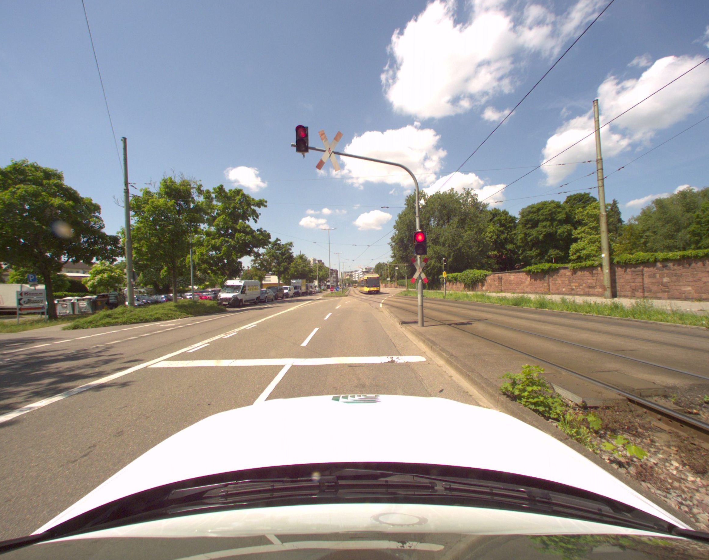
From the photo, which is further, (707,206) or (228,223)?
(707,206)

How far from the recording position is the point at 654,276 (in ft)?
46.5

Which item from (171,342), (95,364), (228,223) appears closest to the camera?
(95,364)

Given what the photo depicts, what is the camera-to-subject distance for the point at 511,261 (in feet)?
251

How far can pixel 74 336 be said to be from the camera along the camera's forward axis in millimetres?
11225

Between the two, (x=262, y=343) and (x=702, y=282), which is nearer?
(x=262, y=343)

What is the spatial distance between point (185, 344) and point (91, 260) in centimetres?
2089

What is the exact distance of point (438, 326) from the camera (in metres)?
9.24

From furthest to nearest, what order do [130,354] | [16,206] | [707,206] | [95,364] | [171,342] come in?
[707,206] > [16,206] > [171,342] > [130,354] > [95,364]

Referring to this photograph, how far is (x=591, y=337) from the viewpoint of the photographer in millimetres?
6741

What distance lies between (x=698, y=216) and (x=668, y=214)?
815 centimetres

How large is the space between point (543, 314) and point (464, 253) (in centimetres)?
3731

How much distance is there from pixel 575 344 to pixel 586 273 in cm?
1555

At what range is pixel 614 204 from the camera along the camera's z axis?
70.9 m

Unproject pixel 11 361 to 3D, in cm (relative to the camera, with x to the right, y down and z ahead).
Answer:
(-830, 195, 700)

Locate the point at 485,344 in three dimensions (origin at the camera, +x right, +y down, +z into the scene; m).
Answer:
(2.88, 1.40, 6.49)

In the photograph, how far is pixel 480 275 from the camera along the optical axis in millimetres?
32342

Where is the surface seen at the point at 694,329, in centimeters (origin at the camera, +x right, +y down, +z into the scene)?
(835, 120, 730)

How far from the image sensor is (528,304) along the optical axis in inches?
556

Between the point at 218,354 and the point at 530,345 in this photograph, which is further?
the point at 218,354

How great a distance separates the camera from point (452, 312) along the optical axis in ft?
44.8

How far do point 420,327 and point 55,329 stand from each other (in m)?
18.1

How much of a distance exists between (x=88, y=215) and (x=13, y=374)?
18.0 meters
